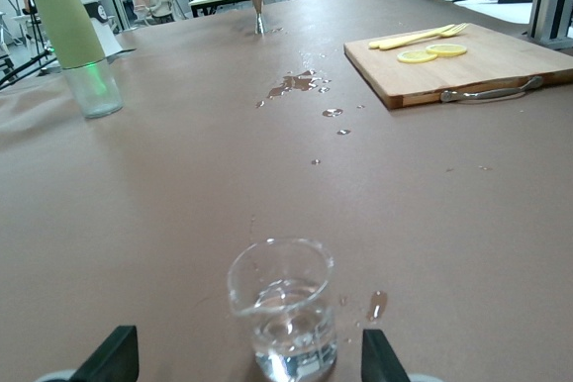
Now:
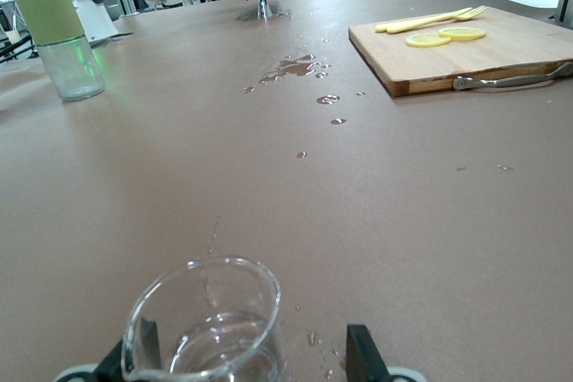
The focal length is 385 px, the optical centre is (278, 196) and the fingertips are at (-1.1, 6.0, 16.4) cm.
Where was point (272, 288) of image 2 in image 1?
[326, 258]
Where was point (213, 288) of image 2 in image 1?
[280, 260]
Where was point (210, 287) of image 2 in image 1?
[278, 260]
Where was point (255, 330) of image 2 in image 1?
[309, 290]
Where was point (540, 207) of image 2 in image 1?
[514, 198]
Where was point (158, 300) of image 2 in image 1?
[244, 268]
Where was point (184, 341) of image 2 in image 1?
[261, 297]
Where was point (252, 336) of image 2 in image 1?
[310, 292]
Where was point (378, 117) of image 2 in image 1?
[378, 127]
